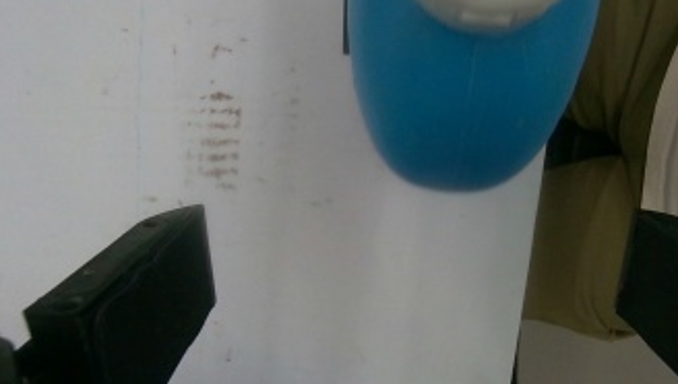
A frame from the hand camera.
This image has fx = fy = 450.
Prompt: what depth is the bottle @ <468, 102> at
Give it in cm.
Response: Approximately 8.6cm.

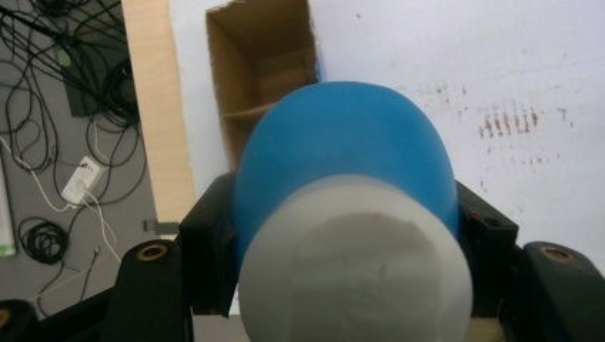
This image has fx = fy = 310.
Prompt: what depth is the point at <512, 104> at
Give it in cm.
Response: Approximately 40.1cm.

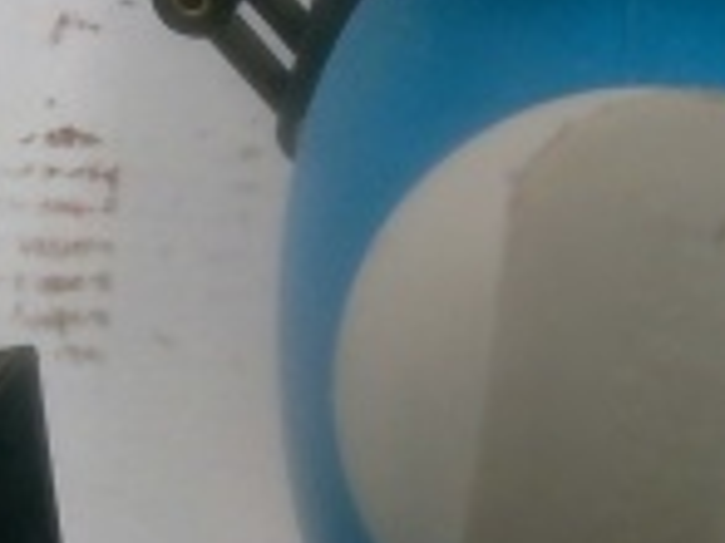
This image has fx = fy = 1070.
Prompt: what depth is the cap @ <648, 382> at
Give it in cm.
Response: Approximately 5.1cm.

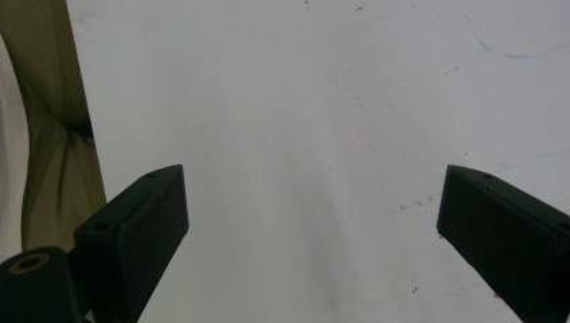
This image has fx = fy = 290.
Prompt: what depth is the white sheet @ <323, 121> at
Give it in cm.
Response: Approximately 21.6cm.

